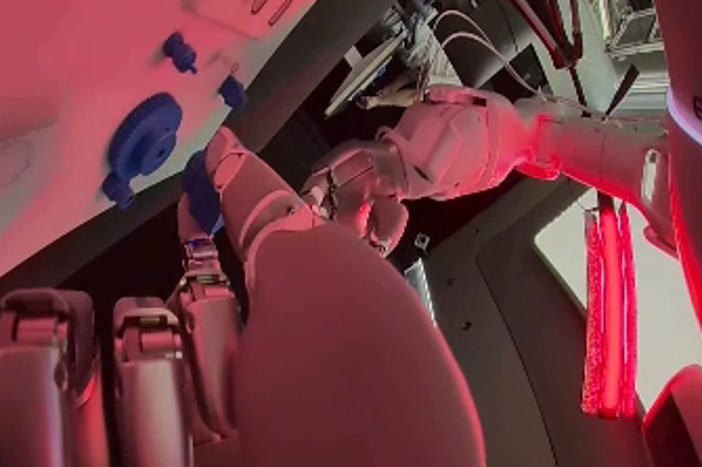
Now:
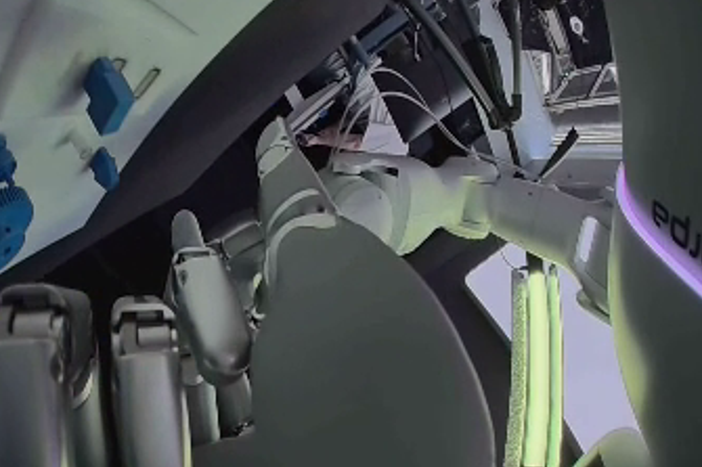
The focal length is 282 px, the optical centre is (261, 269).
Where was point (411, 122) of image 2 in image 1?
[473, 70]
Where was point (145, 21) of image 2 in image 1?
out of view
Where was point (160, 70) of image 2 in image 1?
[292, 0]
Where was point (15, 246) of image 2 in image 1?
[168, 148]
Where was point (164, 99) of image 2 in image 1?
[281, 33]
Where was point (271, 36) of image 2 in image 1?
out of view
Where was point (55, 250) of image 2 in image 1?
[165, 188]
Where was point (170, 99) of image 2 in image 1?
[284, 34]
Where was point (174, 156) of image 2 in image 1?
[268, 100]
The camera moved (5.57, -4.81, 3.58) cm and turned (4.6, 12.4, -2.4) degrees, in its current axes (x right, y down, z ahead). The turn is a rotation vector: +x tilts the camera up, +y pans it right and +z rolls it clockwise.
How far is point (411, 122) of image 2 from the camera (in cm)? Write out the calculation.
In image 1: (473, 70)
Lens distortion: too large to triangulate
Estimated depth ≈ 121.1 cm
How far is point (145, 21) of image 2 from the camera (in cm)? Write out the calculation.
In image 1: out of view, so can't triangulate
Estimated depth ≈ 11.7 cm
